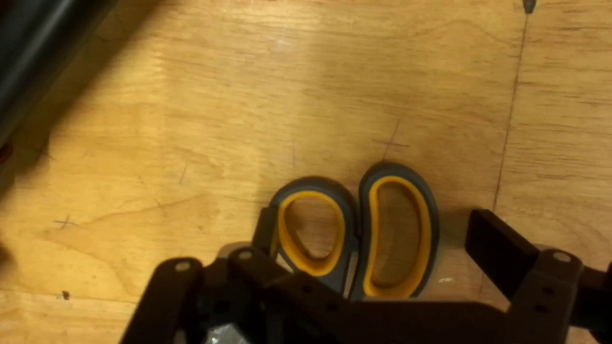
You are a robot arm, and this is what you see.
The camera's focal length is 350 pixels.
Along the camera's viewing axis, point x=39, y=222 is 0.19 meters out.
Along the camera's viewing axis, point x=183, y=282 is 0.10 meters out.
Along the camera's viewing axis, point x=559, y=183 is 0.15 meters out.
